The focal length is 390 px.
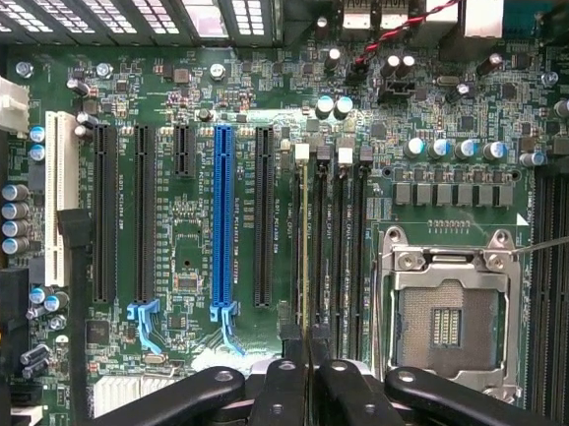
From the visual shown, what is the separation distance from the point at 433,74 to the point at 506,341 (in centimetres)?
14.2

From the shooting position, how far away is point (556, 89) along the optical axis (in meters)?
0.200

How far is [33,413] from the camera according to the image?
198 mm

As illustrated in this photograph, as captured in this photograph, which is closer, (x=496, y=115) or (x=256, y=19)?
(x=256, y=19)

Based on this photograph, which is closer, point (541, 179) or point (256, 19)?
point (256, 19)

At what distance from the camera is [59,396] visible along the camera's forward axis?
203 mm

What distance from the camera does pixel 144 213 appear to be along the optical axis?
0.194 meters

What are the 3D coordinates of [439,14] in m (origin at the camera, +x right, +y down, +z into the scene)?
(0.069, -0.089, 0.173)

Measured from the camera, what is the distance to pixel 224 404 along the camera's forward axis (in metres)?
0.093

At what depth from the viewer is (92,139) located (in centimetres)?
19.8

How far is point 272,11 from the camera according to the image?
0.166 metres

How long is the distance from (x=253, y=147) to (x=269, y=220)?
1.54 inches

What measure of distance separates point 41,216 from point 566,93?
281mm

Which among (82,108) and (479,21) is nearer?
(479,21)

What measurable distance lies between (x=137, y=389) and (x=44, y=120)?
0.148m

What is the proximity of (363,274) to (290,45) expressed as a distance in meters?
0.124

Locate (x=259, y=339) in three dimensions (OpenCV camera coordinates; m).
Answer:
(-0.013, 0.067, 0.202)

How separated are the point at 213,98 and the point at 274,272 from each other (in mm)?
95

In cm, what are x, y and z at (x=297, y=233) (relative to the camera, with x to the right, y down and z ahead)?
(0.7, 1.1, 20.0)

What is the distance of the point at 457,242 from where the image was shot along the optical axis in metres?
0.200

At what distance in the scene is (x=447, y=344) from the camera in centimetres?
19.9
